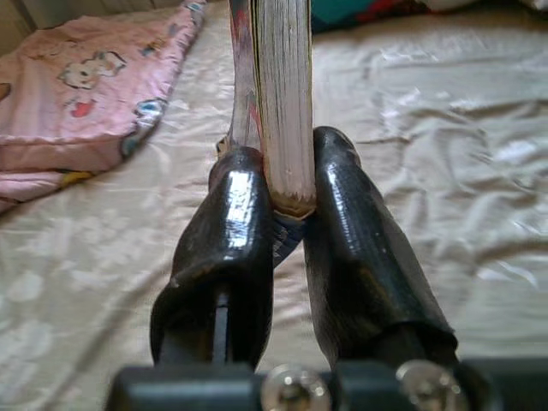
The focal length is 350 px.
**Question:** Tell me: the point at (423, 386) or the point at (85, 114), which is nearer the camera? Tell me briefly.
**Answer:** Going with the point at (423, 386).

**Question:** depth of the point at (125, 162)
Tell me briefly.
**Answer:** Approximately 67.5 cm.

**Question:** the depth at the point at (430, 329)? Tell me briefly.
**Answer:** 7.0 cm, roughly.

**Question:** Could you estimate how far the point at (437, 354) is from the camera? Tell me briefly.
**Answer:** Roughly 7.1 cm.

**Question:** How much distance separates the camera from the point at (93, 287)? Tell me briefly.
**Answer:** Estimated at 48.2 cm.

**Question:** So how far away from us is the point at (382, 132) in this picture? Tell me briefly.
**Answer:** About 63.9 cm.

